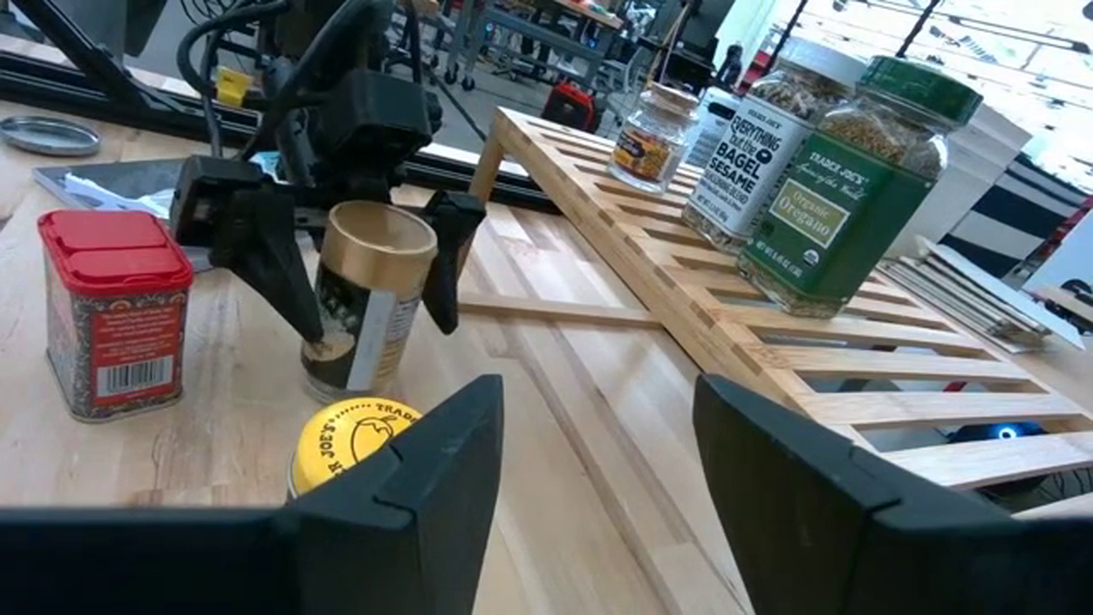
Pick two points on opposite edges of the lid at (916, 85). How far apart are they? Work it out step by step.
Actual size ≈ 4.2 cm
Opposite edges: (870, 67), (976, 109)
Apparent size = sqrt((976 - 870)^2 + (109 - 67)^2) = 114 px
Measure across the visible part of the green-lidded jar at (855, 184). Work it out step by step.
Actual size ≈ 5.3 cm
Opposite edges: (801, 148), (907, 219)
Apparent size = sqrt((907 - 801)^2 + (219 - 148)^2) = 128 px
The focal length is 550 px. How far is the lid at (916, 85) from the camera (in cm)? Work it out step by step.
Depth = focal length * actual size / apparent size = 550 * 4.2 / 114 = 20.3 cm
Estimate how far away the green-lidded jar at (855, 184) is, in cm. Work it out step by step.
Depth = focal length * actual size / apparent size = 550 * 5.3 / 128 = 22.8 cm
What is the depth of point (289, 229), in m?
0.282
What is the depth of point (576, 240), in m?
0.723
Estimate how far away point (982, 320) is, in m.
0.936
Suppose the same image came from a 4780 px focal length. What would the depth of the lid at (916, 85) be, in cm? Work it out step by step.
Depth = focal length * actual size / apparent size = 4780 * 4.2 / 114 = 176.1 cm
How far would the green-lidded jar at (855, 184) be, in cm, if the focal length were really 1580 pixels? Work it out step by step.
Depth = focal length * actual size / apparent size = 1580 * 5.3 / 128 = 65.4 cm
